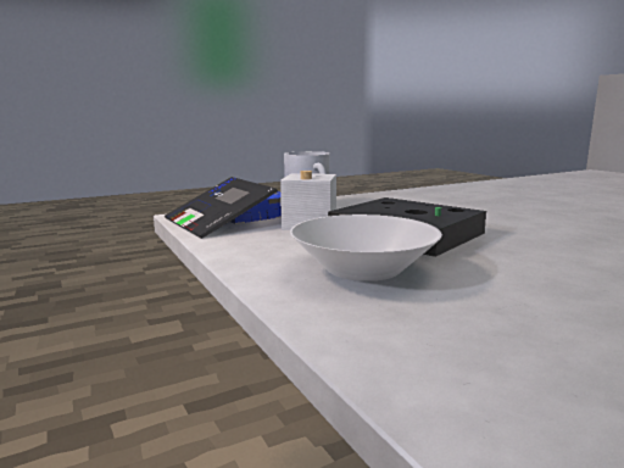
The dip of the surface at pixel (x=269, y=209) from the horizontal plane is 90°.
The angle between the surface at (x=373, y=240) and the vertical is 44°.
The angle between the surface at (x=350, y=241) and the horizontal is 46°.
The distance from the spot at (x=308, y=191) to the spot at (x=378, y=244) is 146 mm.
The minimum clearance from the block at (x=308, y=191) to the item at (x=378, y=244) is 81 mm.
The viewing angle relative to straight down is 75°.
